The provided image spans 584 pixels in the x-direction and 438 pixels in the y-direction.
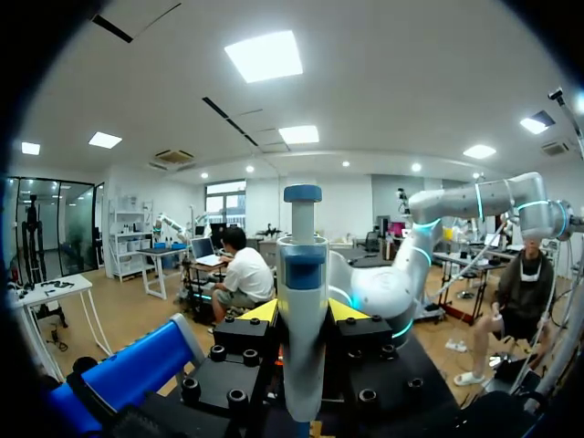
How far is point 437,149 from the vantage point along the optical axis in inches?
116.66

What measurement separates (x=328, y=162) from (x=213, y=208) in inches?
149.10

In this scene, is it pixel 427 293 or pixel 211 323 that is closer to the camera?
pixel 211 323

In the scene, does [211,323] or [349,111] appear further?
[349,111]

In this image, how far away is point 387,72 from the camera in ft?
4.358

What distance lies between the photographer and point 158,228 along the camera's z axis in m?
2.173

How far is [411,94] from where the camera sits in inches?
62.76

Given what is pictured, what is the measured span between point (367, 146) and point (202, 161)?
3.623 m

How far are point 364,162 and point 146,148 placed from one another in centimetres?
466.7

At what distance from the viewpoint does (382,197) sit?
16.838 feet

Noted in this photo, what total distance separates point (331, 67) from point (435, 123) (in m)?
1.862

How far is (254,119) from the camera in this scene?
2406mm

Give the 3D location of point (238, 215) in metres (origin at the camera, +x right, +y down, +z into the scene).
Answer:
(-1.889, -0.372, 5.611)

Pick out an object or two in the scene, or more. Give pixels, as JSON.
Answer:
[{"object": "pipette", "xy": [302, 261]}]

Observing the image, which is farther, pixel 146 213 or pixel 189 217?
pixel 189 217

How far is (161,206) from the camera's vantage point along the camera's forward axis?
4146 mm

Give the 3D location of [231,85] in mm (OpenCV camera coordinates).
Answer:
(-749, -1525, 1550)

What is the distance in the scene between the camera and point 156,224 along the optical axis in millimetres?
2129
